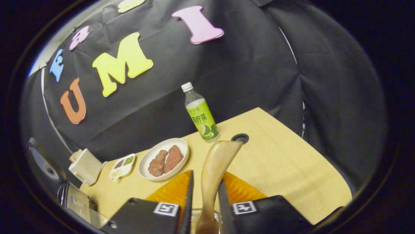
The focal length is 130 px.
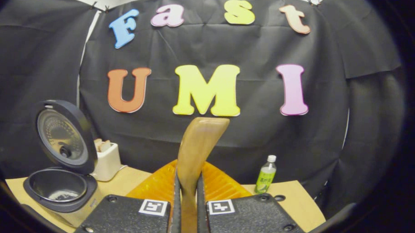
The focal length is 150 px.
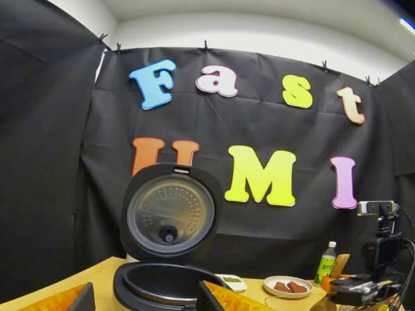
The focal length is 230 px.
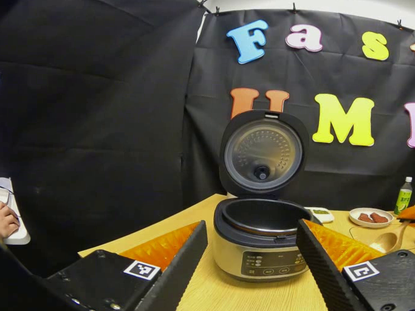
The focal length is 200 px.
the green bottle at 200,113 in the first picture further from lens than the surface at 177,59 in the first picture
no
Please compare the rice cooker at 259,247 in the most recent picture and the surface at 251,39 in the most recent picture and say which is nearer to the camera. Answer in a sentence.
Looking at the rice cooker at 259,247 in the most recent picture and the surface at 251,39 in the most recent picture, what sits nearer the lens is the rice cooker at 259,247 in the most recent picture.
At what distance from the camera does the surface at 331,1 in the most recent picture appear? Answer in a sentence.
Along the camera's viewing axis, the surface at 331,1 in the most recent picture is 72.5 cm out.
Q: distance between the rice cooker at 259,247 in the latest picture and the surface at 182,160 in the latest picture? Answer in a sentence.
A straight line from the rice cooker at 259,247 in the latest picture to the surface at 182,160 in the latest picture would be 89.0 cm long.
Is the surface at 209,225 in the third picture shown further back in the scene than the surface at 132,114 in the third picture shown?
no
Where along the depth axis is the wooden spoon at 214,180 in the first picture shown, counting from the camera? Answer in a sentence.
The scene depth at the wooden spoon at 214,180 in the first picture shown is 9.7 cm.
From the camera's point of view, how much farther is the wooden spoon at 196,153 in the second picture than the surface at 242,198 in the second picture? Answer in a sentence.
The offset in depth of the wooden spoon at 196,153 in the second picture relative to the surface at 242,198 in the second picture is 2.9 cm.
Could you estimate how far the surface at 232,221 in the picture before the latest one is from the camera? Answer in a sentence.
The camera's distance to the surface at 232,221 in the picture before the latest one comes out to 96.2 cm.
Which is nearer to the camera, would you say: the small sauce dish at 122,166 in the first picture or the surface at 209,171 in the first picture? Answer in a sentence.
Comparing the small sauce dish at 122,166 in the first picture and the surface at 209,171 in the first picture, the smaller distance from the camera belongs to the surface at 209,171 in the first picture.
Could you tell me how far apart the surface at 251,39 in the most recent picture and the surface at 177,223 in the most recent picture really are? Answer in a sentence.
The actual distance between the surface at 251,39 in the most recent picture and the surface at 177,223 in the most recent picture is close to 114.2 cm.
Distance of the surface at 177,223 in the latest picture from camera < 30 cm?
no
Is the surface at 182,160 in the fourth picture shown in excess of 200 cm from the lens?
no
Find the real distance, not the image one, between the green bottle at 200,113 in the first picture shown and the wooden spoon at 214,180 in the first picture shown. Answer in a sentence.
Measured point to point, the green bottle at 200,113 in the first picture shown and the wooden spoon at 214,180 in the first picture shown are 27.8 cm apart.
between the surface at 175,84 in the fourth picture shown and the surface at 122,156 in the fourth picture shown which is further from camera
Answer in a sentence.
When the surface at 175,84 in the fourth picture shown and the surface at 122,156 in the fourth picture shown are compared by camera distance, the farther is the surface at 175,84 in the fourth picture shown.
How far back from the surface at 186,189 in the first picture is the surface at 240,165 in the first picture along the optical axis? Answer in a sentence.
The depth of the surface at 240,165 in the first picture exceeds that of the surface at 186,189 in the first picture by 17.8 cm.
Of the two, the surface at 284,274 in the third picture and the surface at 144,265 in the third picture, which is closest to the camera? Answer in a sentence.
Checking the surface at 284,274 in the third picture against the surface at 144,265 in the third picture, the one with less depth is the surface at 144,265 in the third picture.
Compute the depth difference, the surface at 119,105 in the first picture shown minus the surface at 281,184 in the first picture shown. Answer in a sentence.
The difference in camera distance, the surface at 119,105 in the first picture shown minus the surface at 281,184 in the first picture shown, is 35.5 cm.
